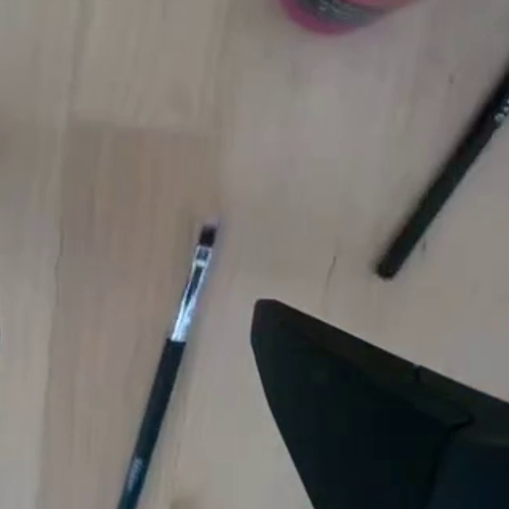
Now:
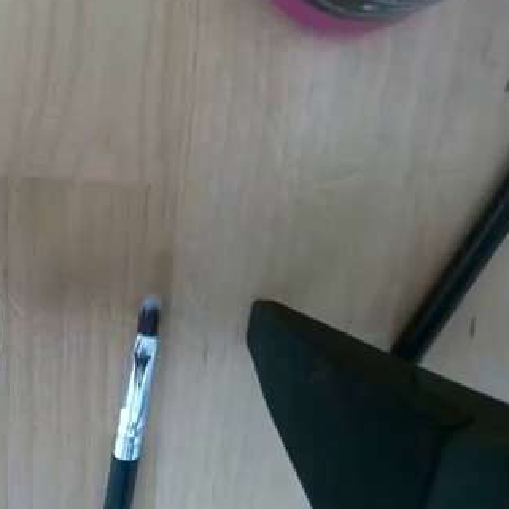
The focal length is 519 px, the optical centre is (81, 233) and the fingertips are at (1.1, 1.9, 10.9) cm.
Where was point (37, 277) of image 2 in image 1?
[118, 207]
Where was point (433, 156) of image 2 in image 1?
[402, 126]
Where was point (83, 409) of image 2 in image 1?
[146, 304]
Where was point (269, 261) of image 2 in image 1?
[291, 195]
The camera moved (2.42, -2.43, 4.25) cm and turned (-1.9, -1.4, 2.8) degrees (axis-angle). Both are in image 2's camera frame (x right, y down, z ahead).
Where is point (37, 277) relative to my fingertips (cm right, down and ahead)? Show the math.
Same point in image 1: (118, 207)
Lens distortion: small
Corrected for the turn = (118, 207) rotated by (1.9, 1.4, -2.8) degrees = (129, 188)
Parallax in x = 129 - 37 = 92 px
Pixels from centre = 129 - 81 = 48 px
Depth = (focal length * move right - pixels from centre * move ahead) / parallax = (519 * 2.42 - 48 * 4.25) / 92 = (1255.98 - 204) / 92 = 1051.98 / 92 = 11.4 cm
Right of the camera = (x - centre x) * depth / focal length = (37 - 81) * 11.4 / 519 = -1.0 cm
Down from the camera = (y - centre y) * depth / focal length = (277 - 233) * 11.4 / 519 = 1.0 cm
From the fingertips = (right, down, depth) - fingertips = (-1.0, 1.0, 11.4) - (1.1, 1.9, 10.9) = (-2.1, -0.9, 0.5) cm
Is that point where the fingertips would close? maybe
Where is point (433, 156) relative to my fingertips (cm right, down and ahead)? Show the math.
Same point in image 1: (402, 126)
Lens distortion: small
Corrected for the turn = (402, 126) rotated by (1.9, 1.4, -2.8) degrees = (416, 90)
Parallax in y = 90 - 156 = -66 px
Pixels from centre = 90 - 233 = -143 px
Depth = (focal length * move down - pixels from centre * move ahead) / parallax = (519 * (-2.43) - (-143) * 4.25) / (-66) = (-1261.17 - (-607.75)) / (-66) = -653.42 / (-66) = 9.9 cm
Right of the camera = (x - centre x) * depth / focal length = (433 - 81) * 9.9 / 519 = 6.7 cm
Down from the camera = (y - centre y) * depth / focal length = (156 - 233) * 9.9 / 519 = -1.5 cm
From the fingertips = (right, down, depth) - fingertips = (6.7, -1.5, 9.9) - (1.1, 1.9, 10.9) = (5.6, -3.4, -1.0) cm
Is that point where the fingertips would close? no
